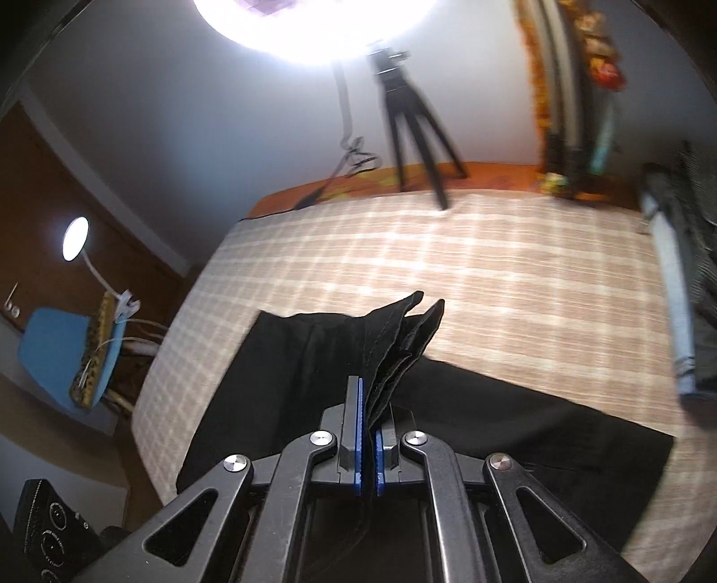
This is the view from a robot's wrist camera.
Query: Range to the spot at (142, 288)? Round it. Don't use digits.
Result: One hundred twenty-eight centimetres
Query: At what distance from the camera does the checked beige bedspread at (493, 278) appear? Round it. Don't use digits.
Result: Twenty-four centimetres
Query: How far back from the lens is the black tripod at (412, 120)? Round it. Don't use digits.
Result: Twenty-six centimetres
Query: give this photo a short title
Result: gripper holding black fabric over a bed
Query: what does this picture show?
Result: a gripper with its jaws closed on a dark piece of cloth lying on a checked bedspread in a bedroom.
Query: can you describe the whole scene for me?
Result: a gripper is pinching a piece of black fabric that's spread on a bed with a beige checked cover. behind it there's a black tripod near a bright light, and some folded clothes sit at the right edge. off to the left there's a blue chair and a small lit lamp near a brown door.
